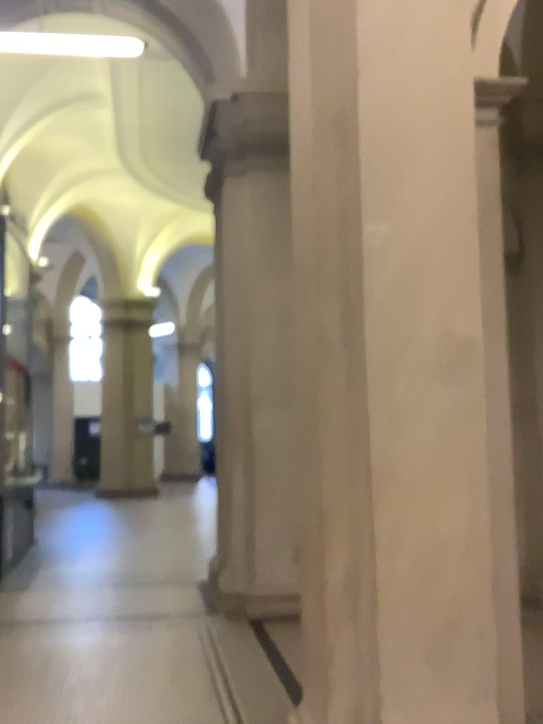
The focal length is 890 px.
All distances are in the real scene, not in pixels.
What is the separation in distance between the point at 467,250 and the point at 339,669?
1958mm

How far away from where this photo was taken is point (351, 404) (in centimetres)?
396

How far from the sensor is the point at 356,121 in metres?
3.97

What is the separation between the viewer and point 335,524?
13.4ft

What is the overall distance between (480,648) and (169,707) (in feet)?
6.10

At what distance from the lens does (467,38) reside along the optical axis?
13.7ft

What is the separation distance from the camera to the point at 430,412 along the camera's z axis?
3945mm

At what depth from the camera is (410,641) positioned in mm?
3837

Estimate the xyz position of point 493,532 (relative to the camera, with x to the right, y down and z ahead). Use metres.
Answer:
(1.00, 0.77, 4.11)

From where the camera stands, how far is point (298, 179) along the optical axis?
176 inches

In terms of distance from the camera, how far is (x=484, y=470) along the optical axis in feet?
13.4

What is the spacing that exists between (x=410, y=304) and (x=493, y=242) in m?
0.57

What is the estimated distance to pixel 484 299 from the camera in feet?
13.5

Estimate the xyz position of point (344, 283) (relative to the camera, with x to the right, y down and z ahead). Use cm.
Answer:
(33, -36, 404)

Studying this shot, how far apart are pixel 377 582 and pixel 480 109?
219 cm

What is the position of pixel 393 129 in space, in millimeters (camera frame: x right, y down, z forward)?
(548, -1042, 3984)
